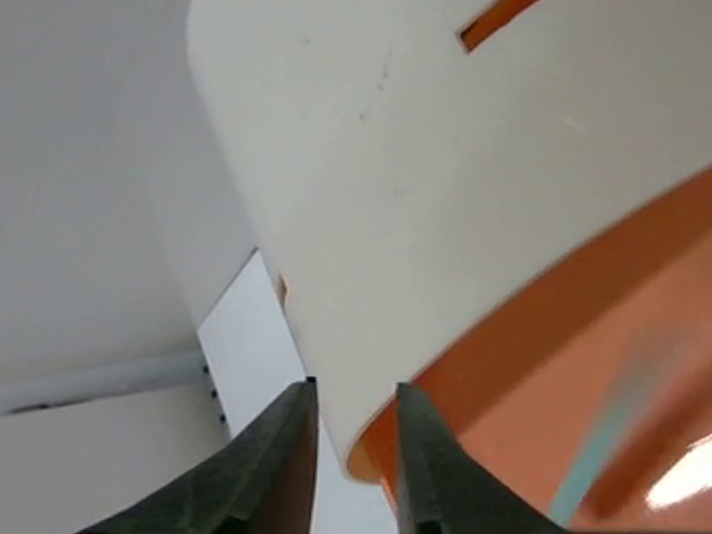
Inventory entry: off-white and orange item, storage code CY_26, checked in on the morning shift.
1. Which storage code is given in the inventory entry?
Storage code CY_26
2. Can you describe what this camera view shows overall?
Two dark gripper fingers reach in from the bottom edge, near the rim of a large off-white object with a glossy orange area beside it. A blurry pale teal strip shows at the lower right, and a flat white panel and plain pale grey surfaces are on the left.
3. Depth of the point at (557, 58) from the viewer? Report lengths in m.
~0.165 m
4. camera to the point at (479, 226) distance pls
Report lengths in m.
~0.168 m
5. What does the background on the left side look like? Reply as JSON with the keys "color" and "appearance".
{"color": "pale grey", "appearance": "plain and smooth"}
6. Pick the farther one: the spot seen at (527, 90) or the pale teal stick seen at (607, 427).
the pale teal stick
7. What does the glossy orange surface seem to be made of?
It seems to be made of smooth, shiny plastic.
